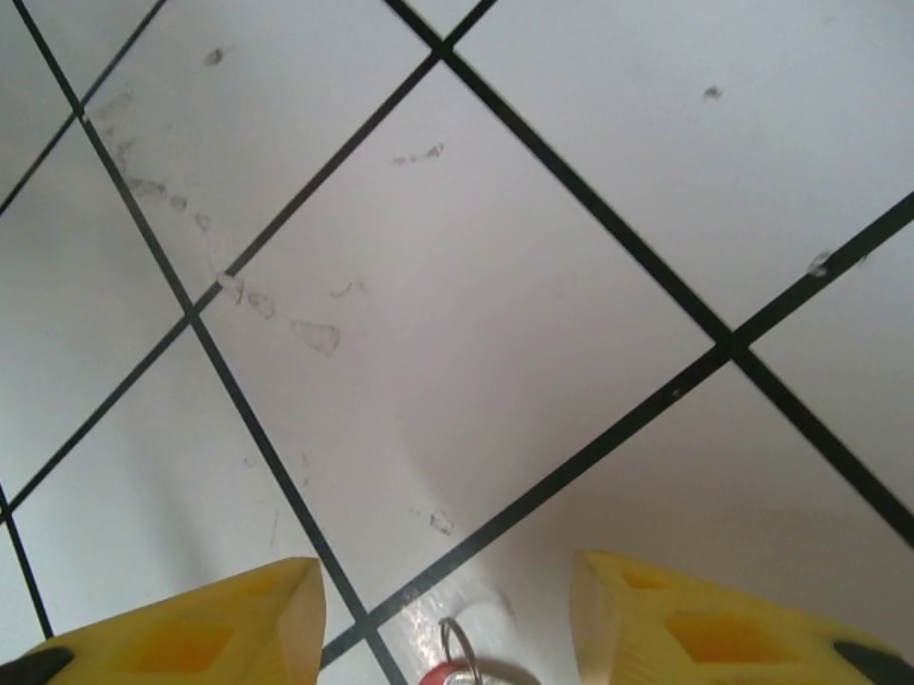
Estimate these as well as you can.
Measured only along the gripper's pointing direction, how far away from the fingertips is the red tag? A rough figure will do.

17mm

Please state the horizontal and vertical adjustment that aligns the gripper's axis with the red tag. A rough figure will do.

3mm to the left / 47mm down

